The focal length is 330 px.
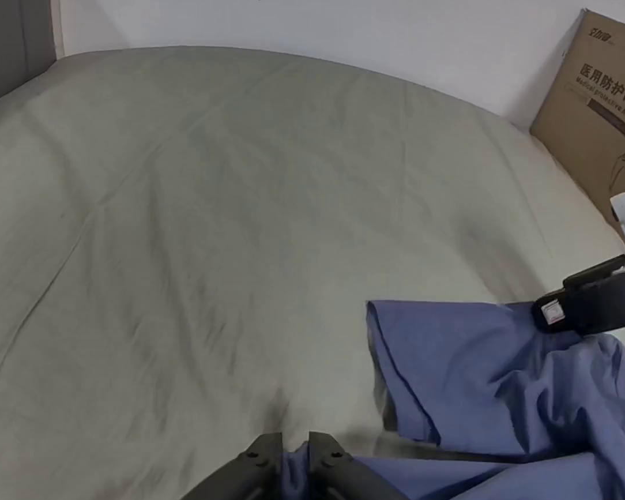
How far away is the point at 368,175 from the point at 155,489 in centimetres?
35.2

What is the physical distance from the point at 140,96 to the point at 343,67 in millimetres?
513

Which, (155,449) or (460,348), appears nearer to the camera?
(155,449)

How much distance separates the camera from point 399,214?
12.81 inches

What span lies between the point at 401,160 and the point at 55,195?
0.41 meters

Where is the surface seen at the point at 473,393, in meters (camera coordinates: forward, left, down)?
(0.195, -0.113, 0.095)

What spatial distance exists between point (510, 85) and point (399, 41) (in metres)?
0.38

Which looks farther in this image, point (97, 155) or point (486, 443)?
point (97, 155)

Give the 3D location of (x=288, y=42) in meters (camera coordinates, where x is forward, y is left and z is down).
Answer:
(0.785, 0.058, -0.568)

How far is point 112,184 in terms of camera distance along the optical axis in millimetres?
277

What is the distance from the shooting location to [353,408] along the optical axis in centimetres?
17.8

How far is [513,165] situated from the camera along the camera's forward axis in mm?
557

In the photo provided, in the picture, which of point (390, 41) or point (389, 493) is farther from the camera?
point (390, 41)

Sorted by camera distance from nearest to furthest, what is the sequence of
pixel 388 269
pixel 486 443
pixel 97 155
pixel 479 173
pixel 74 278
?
pixel 486 443
pixel 74 278
pixel 388 269
pixel 97 155
pixel 479 173

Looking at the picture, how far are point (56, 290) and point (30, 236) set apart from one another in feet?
0.26

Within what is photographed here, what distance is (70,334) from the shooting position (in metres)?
0.17

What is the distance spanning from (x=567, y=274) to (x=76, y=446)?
0.51 metres

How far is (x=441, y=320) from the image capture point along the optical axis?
0.23 meters

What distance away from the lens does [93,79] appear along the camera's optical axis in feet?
1.67

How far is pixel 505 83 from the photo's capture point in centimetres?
83.0

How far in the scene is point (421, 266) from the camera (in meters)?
0.28

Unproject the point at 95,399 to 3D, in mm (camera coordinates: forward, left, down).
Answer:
(145, 124, 81)

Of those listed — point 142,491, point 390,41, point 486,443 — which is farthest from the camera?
point 390,41
